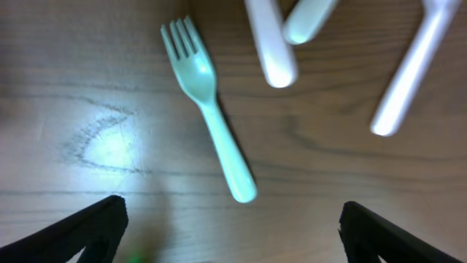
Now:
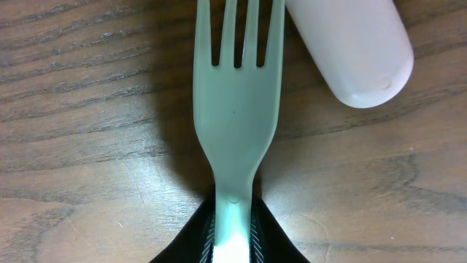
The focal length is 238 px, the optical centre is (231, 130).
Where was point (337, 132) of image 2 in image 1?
[265, 98]
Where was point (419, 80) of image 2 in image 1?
[297, 82]
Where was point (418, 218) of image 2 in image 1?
[295, 151]
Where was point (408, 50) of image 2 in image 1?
[293, 68]
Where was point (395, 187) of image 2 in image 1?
[286, 131]
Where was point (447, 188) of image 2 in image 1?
[306, 135]
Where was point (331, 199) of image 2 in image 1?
[259, 134]
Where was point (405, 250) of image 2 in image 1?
[288, 170]
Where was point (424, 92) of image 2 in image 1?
[299, 88]
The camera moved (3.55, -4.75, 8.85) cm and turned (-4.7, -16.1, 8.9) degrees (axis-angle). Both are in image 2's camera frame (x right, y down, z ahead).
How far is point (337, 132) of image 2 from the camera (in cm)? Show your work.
Same point in image 1: (265, 98)
Lens distortion: small
Without the rotation = (265, 98) rotated by (4.7, 16.1, -8.9) degrees = (331, 63)
Parallax in y = 63 - 132 = -69 px
Pixels from centre = 63 - 130 = -67 px
Depth = (focal length * move down - pixels from centre * move ahead) / parallax = (238 * (-4.75) - (-67) * 8.85) / (-69) = (-1130.5 - (-592.95)) / (-69) = -537.55 / (-69) = 7.8 cm
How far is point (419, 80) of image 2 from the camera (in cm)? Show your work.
Same point in image 1: (297, 82)
Lens distortion: small
Without the rotation = (297, 82) rotated by (4.7, 16.1, -8.9) degrees = (368, 37)
Parallax in x = 368 - 419 = -51 px
Pixels from centre = 368 - 231 = 137 px
Depth = (focal length * move right - pixels from centre * move ahead) / parallax = (238 * 3.55 - 137 * 8.85) / (-51) = (844.9 - 1212.45) / (-51) = -367.55 / (-51) = 7.2 cm
